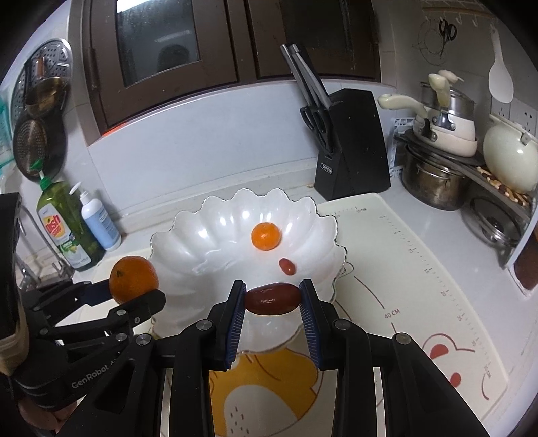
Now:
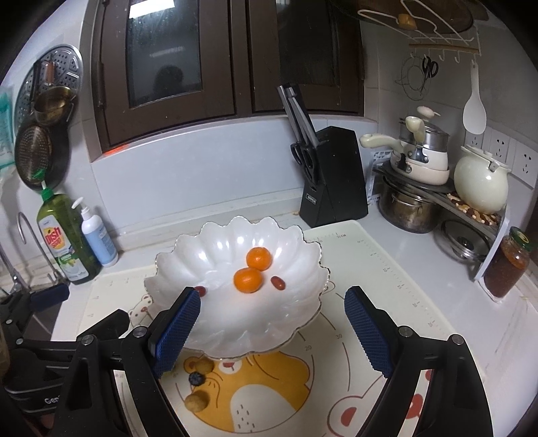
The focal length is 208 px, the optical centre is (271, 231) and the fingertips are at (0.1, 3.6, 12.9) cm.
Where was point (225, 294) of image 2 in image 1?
[228, 277]
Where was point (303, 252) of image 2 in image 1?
[317, 227]
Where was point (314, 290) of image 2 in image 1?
[328, 274]
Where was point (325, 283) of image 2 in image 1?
[341, 265]
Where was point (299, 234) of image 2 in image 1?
[311, 207]
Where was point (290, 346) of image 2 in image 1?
[297, 341]
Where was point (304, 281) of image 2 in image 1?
[316, 262]
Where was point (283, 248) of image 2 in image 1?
[294, 223]
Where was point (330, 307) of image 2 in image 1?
[346, 293]
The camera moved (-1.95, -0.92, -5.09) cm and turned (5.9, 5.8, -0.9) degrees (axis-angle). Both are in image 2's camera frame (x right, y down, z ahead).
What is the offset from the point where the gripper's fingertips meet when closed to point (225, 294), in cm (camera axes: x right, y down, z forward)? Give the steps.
Match in image 1: (228, 277)
Lens distortion: small
Without the rotation = (228, 277) rotated by (-5.9, -5.8, 0.9) degrees = (203, 301)
Shift in x = 203 − 225 = -22 px
Pixels from centre = 203 − 271 = -68 px
Depth = (focal length × move right − pixels from centre × move ahead) / shift = (208 × (-1.95) − (-68) × (-5.09)) / (-22) = (-405.6 − 346.12) / (-22) = -751.72 / (-22) = 34.2 cm
Right of the camera ≈ -8.0 cm
Down from the camera ≈ 10.9 cm
Offset = (right, down, depth) − fingertips = (-8.0, 10.9, 34.2) − (0.1, 3.6, 12.9) = (-8.1, 7.3, 21.3) cm
Between the fingers? no
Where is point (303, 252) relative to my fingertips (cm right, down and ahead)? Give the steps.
Match in image 1: (317, 227)
Lens distortion: small
Without the rotation = (317, 227) rotated by (-5.9, -5.8, 0.9) degrees = (295, 249)
Shift in x = 295 − 303 = -8 px, too small to triangulate
Depth by eye ≈ 35.2 cm
Right of the camera = (x − centre x) × depth / focal length = (303 − 271) × 35.2 / 208 = 5.4 cm
Down from the camera = (y − centre y) × depth / focal length = (252 − 231) × 35.2 / 208 = 3.6 cm
Offset = (right, down, depth) − fingertips = (5.4, 3.6, 35.2) − (0.1, 3.6, 12.9) = (5.3, 0.0, 22.3) cm
Between the fingers? no
